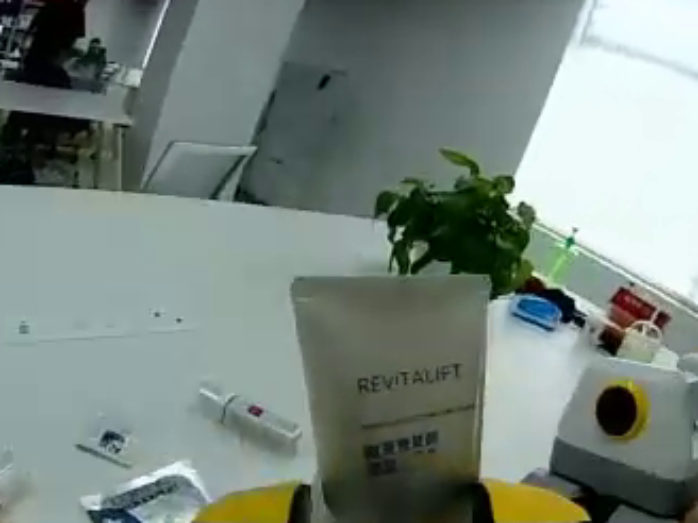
Prompt: Is the spot at pixel column 281, row 122 more than 5.5 feet from where the picture was taken? (yes/no)
Response: yes

Prompt: Is the spot at pixel column 75, row 232 more than 2 feet from where the picture was taken? (yes/no)
Response: yes

Prompt: Is the spot at pixel column 286, row 239 more than 2 feet from where the picture was taken? (yes/no)
Response: yes

Prompt: Is the spot at pixel column 194, row 79 more than 4 feet from where the picture was taken? (yes/no)
Response: yes

Prompt: Is the spot at pixel column 113, row 13 more than 7 feet from where the picture was taken? (yes/no)
Response: yes

Prompt: Is the spot at pixel column 333, row 86 more than 5.7 feet from where the picture was taken? (yes/no)
Response: yes

Prompt: From this vantage point, how far off is the spot at pixel column 218, row 426 in feet?
Response: About 1.5 feet from the camera.

